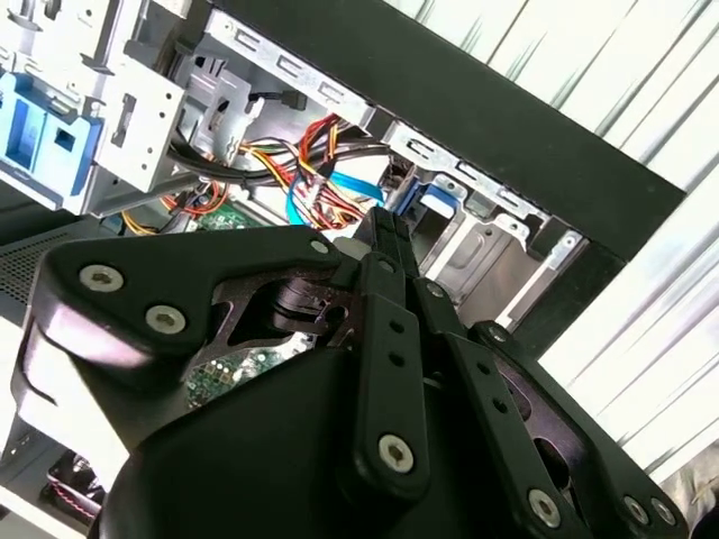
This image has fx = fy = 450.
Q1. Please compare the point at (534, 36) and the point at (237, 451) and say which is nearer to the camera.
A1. the point at (237, 451)

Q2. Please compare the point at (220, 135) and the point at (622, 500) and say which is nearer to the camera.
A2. the point at (622, 500)

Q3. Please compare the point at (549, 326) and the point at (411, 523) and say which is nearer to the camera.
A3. the point at (411, 523)

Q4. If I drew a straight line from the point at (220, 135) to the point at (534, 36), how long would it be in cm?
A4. 23.9 cm

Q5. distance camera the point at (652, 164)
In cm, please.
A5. 33.4 cm

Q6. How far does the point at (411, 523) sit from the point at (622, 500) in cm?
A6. 4.7 cm

